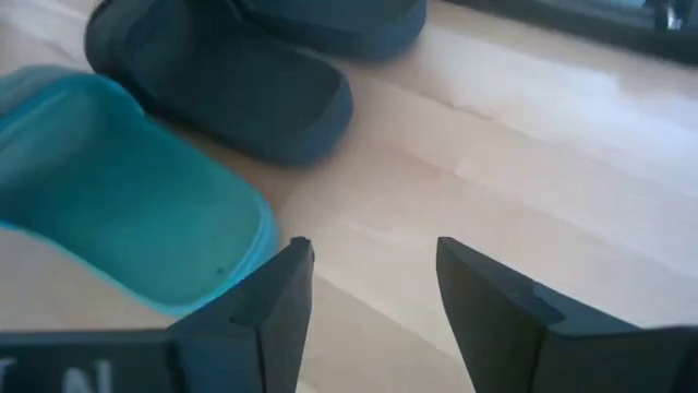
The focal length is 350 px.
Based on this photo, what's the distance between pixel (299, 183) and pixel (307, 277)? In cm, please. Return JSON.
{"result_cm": 14.2}
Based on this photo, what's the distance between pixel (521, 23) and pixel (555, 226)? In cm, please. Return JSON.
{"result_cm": 16.4}
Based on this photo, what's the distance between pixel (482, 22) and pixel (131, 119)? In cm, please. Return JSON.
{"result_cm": 26.7}
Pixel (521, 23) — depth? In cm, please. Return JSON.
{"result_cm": 26.7}
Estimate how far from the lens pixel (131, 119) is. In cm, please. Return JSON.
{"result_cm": 24.3}
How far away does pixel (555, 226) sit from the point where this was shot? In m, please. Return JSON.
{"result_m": 0.198}
